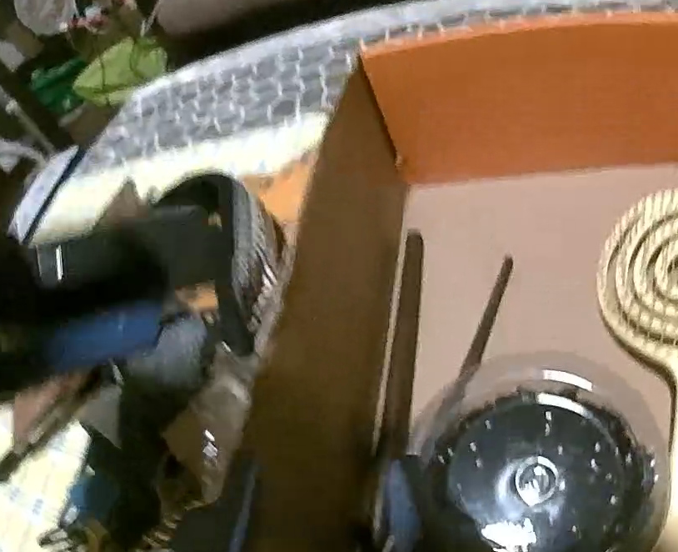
Is the spot at pixel column 558, row 97 located more distant from the camera compared to the spot at pixel column 427, row 183? Reply YES or NO.
NO
I want the depth gap: how far behind the spot at pixel column 554, row 21 is the spot at pixel column 169, row 177 in centimetres? Roughly is fine.
about 23 cm
Could you work out the distance between the spot at pixel column 169, row 177 and the spot at pixel column 554, row 21 in centimetres? Roughly is fine.
about 34 cm
Which one is deeper in the image, the spot at pixel column 618, row 172 or the spot at pixel column 46, row 113?
the spot at pixel column 46, row 113
If I'm looking through this camera, how far away is the spot at pixel column 76, row 513 in centimetres? Roughly is fine.
about 23 cm
